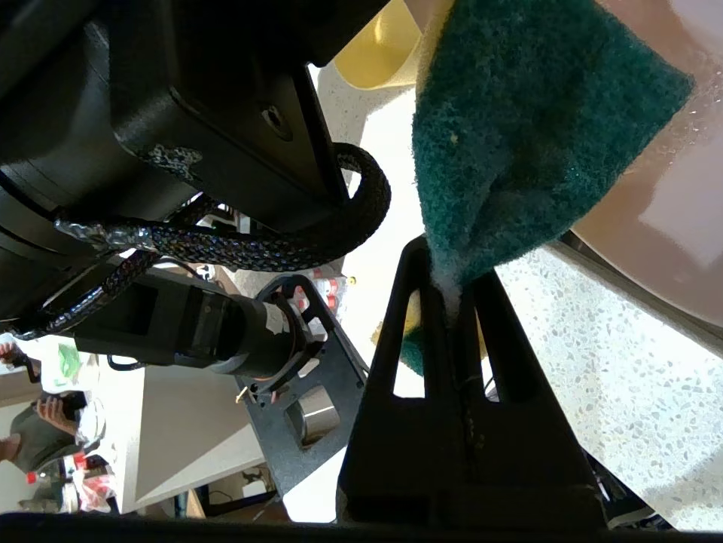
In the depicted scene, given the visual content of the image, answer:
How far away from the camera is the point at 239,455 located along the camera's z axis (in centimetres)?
169.4

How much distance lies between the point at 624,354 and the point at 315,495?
350mm

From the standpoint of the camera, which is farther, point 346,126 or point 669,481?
point 346,126

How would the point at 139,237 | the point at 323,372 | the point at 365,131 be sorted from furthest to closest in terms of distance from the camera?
1. the point at 323,372
2. the point at 365,131
3. the point at 139,237

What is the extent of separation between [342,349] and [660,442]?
13.48 inches

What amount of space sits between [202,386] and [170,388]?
0.365 feet

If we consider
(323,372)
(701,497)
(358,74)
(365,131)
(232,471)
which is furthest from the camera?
(232,471)

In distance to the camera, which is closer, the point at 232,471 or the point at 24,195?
the point at 24,195

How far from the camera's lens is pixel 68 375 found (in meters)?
1.51

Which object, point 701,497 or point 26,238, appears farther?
point 701,497

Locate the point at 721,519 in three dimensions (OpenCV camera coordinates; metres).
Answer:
(0.185, 0.128, 0.233)

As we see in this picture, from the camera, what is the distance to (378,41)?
0.42 metres

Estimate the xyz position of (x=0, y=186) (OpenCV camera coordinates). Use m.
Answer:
(-0.091, -0.021, 0.129)

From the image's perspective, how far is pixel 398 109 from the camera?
41.9 cm

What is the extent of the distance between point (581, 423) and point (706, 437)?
0.237 ft

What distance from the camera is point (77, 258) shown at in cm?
15.6

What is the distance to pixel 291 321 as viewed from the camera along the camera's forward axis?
0.56 m

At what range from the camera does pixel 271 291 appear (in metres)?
0.60

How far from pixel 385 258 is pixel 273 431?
0.25m

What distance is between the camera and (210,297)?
18.15 inches

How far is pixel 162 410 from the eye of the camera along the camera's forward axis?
1.78m

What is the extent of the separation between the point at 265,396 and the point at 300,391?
0.163 ft

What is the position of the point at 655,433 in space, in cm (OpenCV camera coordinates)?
(16.4, 9.0, 25.7)
